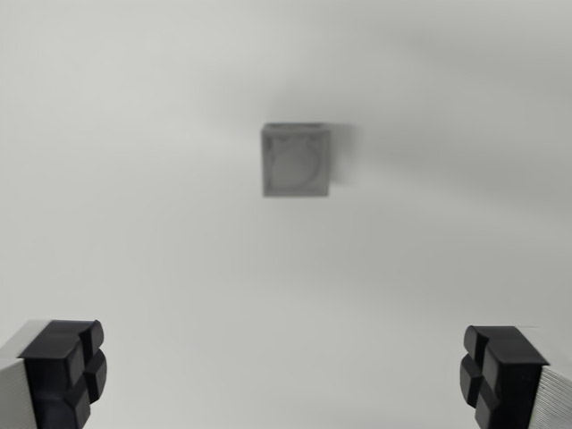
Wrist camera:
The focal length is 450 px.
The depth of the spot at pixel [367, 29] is 0.37 meters.
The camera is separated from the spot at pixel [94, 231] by 0.43 meters.
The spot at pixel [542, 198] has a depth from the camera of 0.41 meters.
